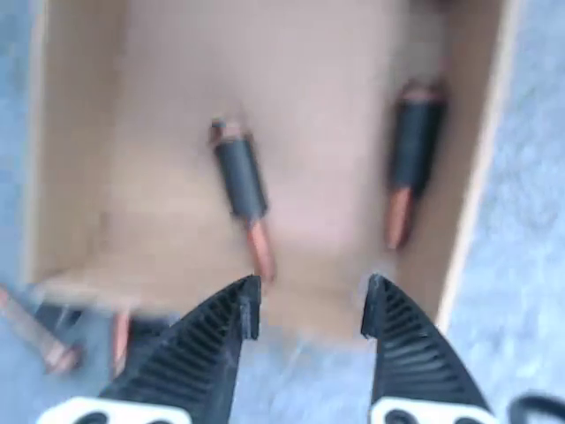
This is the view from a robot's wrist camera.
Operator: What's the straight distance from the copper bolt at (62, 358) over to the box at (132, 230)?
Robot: 7.0 centimeters
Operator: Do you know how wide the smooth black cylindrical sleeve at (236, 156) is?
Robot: 1.5 centimeters
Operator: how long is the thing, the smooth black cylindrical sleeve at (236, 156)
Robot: 3.5 centimeters
